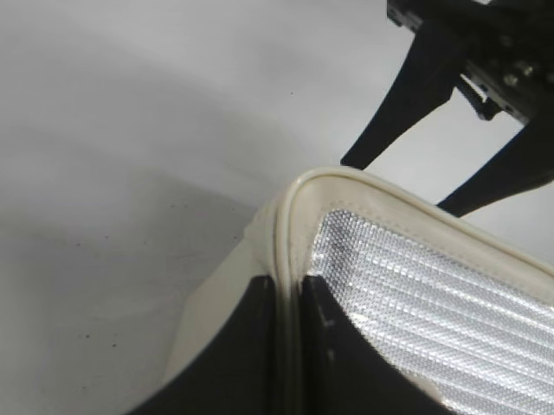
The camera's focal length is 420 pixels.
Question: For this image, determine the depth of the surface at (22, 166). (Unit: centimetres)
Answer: About 23.7 cm

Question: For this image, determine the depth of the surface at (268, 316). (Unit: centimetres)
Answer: About 9.4 cm

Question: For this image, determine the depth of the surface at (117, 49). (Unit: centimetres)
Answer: About 28.7 cm

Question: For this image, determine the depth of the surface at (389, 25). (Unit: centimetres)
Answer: About 39.5 cm

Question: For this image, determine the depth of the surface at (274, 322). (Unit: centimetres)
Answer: About 10.3 cm

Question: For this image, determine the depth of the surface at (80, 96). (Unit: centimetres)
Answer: About 26.5 cm

